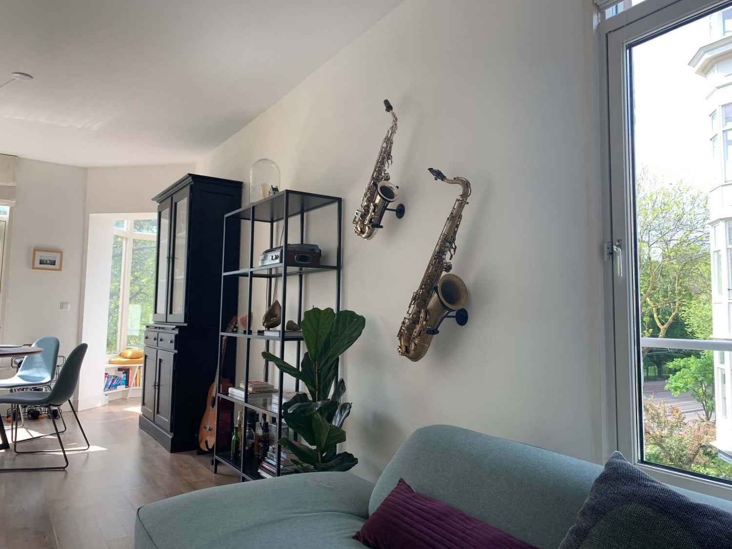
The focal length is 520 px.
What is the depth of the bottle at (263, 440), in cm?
346.3
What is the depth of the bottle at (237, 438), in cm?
375.0
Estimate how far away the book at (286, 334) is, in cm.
319.9
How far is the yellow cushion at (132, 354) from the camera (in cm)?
694.3
